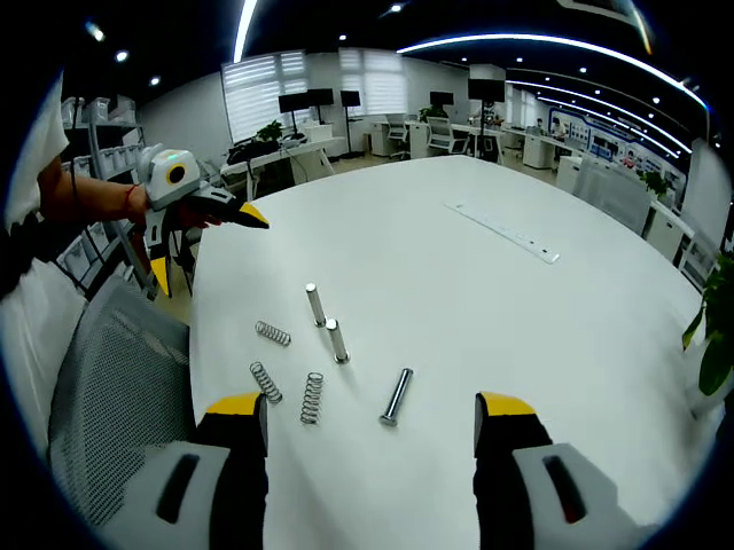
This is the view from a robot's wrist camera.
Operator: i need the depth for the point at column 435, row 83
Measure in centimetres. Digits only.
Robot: 413.6
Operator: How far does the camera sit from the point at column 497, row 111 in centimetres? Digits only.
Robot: 310.6
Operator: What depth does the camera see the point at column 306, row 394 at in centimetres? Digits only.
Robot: 21.8
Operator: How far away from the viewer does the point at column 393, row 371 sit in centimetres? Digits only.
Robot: 23.5
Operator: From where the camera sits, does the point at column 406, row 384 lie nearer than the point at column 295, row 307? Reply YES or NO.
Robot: YES
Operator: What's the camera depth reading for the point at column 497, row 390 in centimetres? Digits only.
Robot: 20.3
